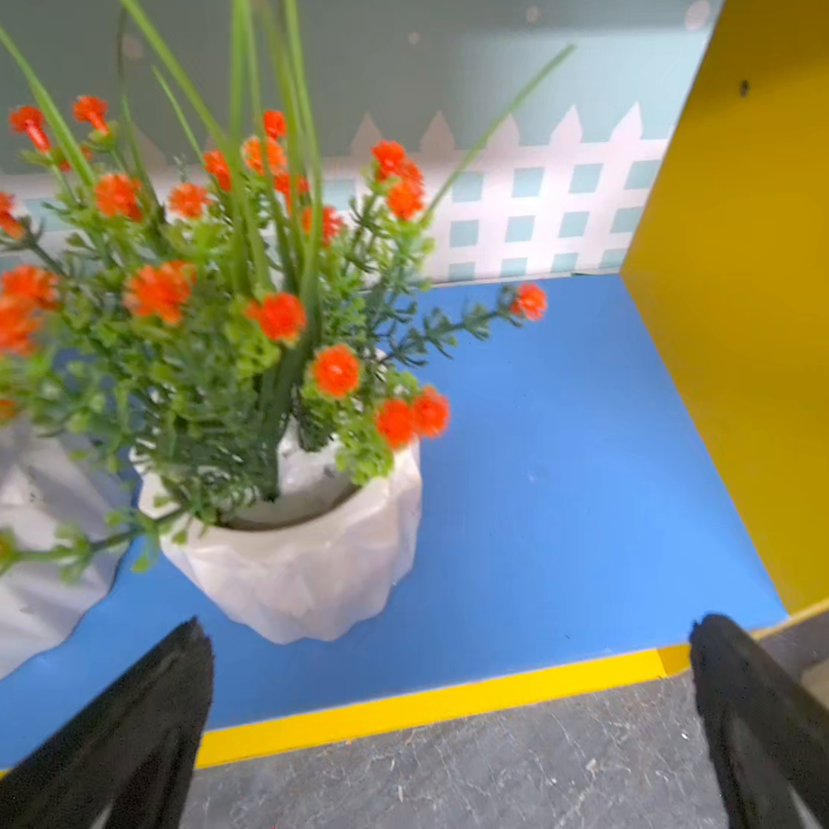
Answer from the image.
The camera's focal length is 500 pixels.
What is the current distance between the fingertips and the blue board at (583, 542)?
Answer:
I'd put it at 0.14 m.
